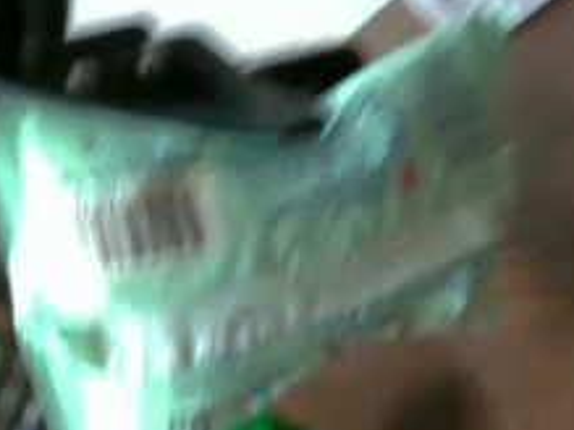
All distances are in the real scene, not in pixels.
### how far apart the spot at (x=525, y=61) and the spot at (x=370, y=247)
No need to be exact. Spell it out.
Three hundred three millimetres.

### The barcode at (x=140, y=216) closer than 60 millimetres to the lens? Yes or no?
No.

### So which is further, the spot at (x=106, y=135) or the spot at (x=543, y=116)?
The spot at (x=543, y=116).

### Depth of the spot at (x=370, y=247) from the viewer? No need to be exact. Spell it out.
One hundred seventy-one millimetres.

